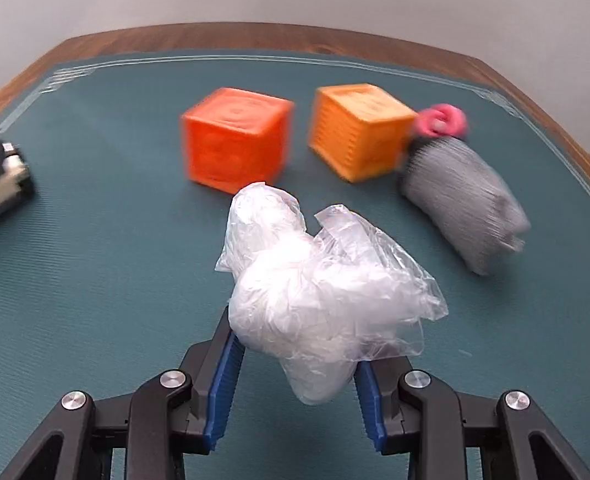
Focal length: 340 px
please estimate depth for pixel (74,303)
Use cm. A rough figure will do. Don't use digits. sixteen centimetres
How far away from the viewer does pixel (487,383) sit in cm? A rough figure will do. Don't use digits. sixteen centimetres
the depth at pixel (289,341) in cm? A rough figure will do. Don't use digits. nine centimetres
